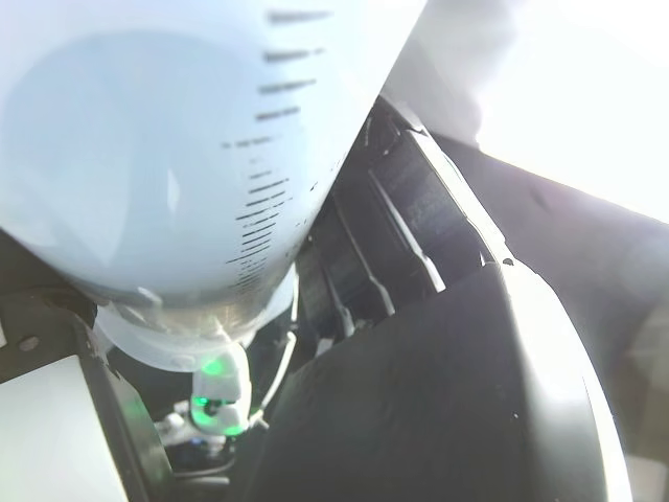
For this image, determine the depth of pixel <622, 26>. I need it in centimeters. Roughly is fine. About 31 cm from the camera.
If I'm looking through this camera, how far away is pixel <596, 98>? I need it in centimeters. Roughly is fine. About 36 cm from the camera.
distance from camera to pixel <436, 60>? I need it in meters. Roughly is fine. I'd estimate 0.38 m.
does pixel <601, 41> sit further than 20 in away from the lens no
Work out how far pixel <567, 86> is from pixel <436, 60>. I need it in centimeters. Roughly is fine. Roughly 14 cm.
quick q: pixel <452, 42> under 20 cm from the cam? no
